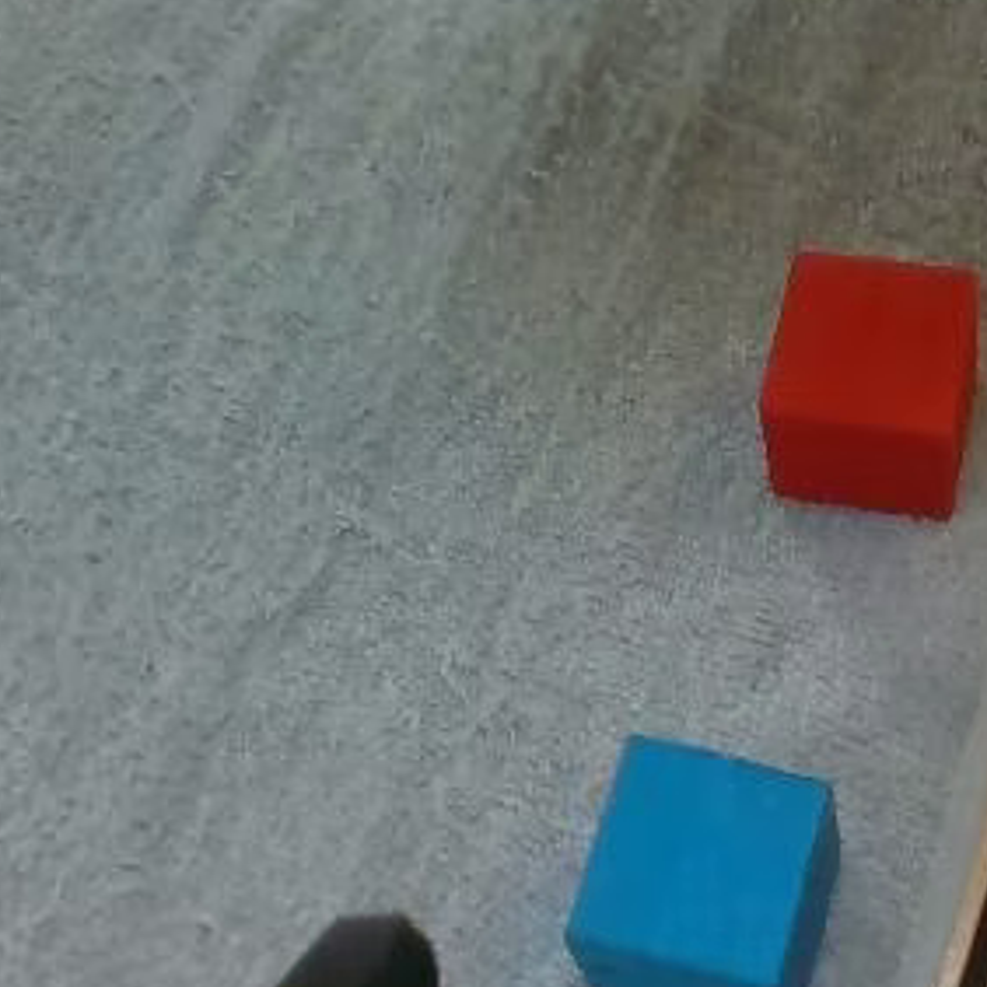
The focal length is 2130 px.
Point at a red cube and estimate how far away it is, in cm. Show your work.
Location: (873, 379)
Endpoints: (854, 508), (883, 258)
Span in the image = √((883 - 854)² + (508 - 258)²) = 252 px
Actual span ≈ 5.4 cm
Depth = focal length · actual span / span in the image = 2130 · 5.4 / 252 = 45.6 cm
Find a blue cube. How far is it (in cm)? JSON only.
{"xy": [705, 880], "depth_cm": 38.1}
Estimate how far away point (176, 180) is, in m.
0.517
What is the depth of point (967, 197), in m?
0.496
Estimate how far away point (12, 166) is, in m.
0.522
